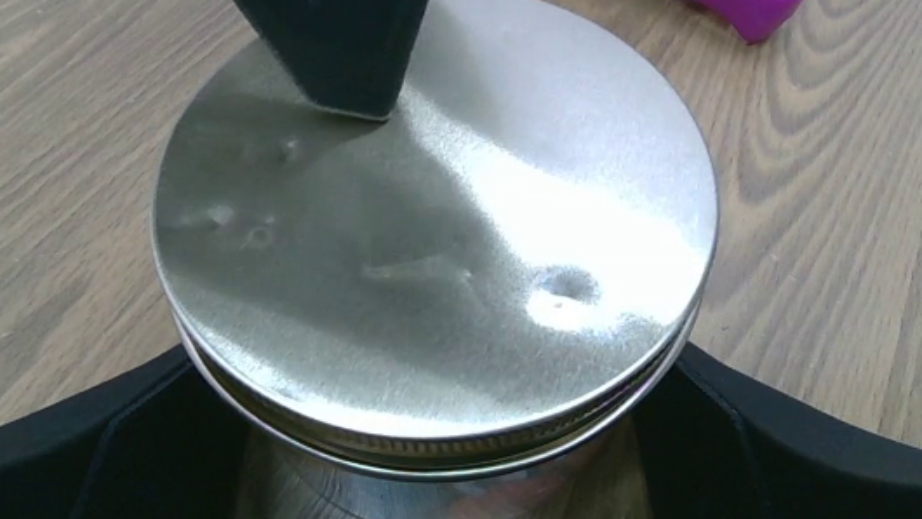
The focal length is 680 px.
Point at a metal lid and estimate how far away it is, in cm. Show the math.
Position in the image: (449, 283)
Endpoints: (175, 313), (706, 151)
Apparent size = √((706 − 175)² + (313 − 151)²) = 555 px
Physical size ≈ 7.7 cm
Distance = focal length × physical size ÷ apparent size = 680 × 7.7 ÷ 555 = 9.4 cm
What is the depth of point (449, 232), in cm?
9.3
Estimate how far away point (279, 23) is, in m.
0.085
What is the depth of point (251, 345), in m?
0.084
